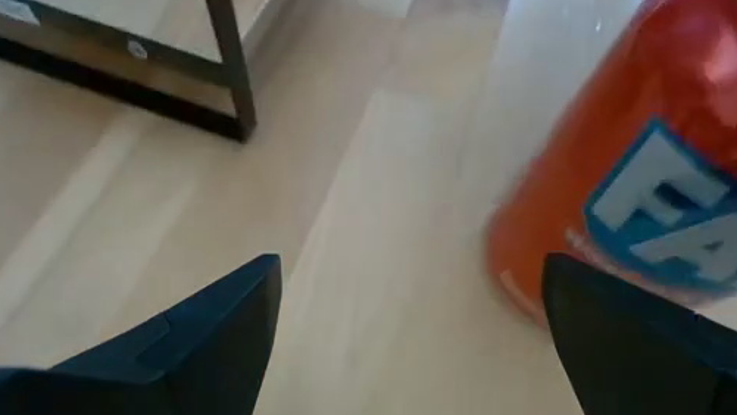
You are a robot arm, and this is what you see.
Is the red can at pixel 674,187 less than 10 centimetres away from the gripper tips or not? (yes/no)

Yes.

